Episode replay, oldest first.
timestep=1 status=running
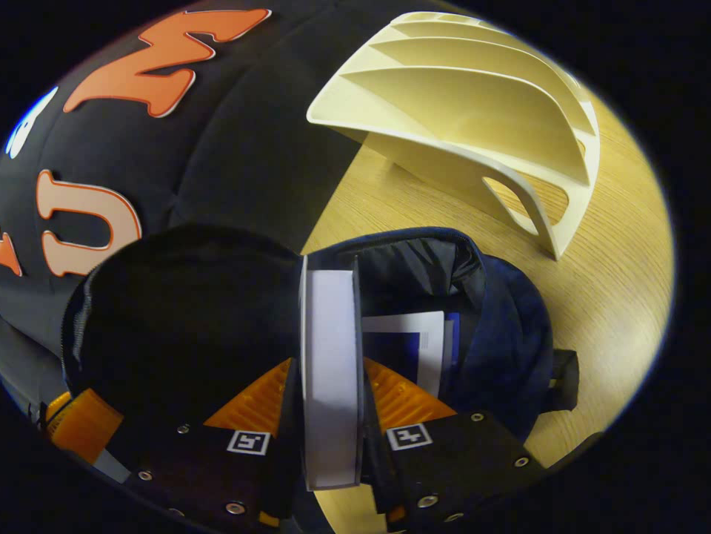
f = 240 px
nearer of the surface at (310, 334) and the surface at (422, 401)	The surface at (422, 401)
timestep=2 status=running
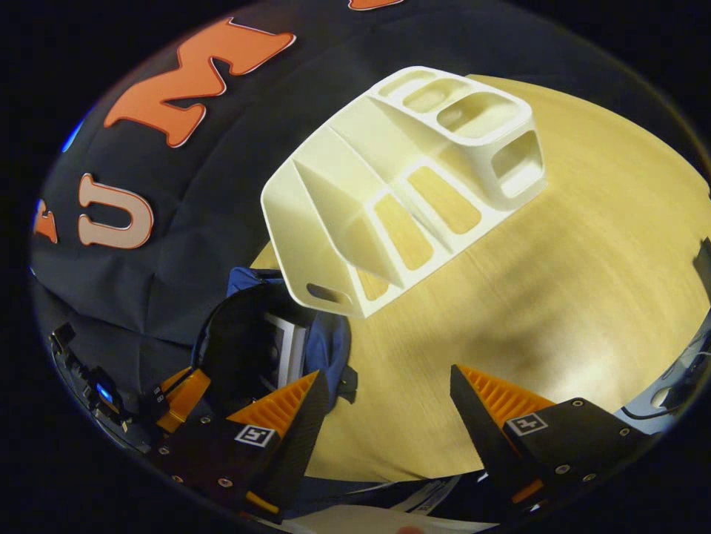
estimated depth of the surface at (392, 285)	34.3 cm
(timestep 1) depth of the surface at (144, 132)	20.8 cm
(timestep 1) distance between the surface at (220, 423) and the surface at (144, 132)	46.5 cm
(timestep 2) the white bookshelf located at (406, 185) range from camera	38.6 cm
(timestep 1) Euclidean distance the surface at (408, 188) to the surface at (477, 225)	13.5 cm
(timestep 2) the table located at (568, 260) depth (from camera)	18.2 cm
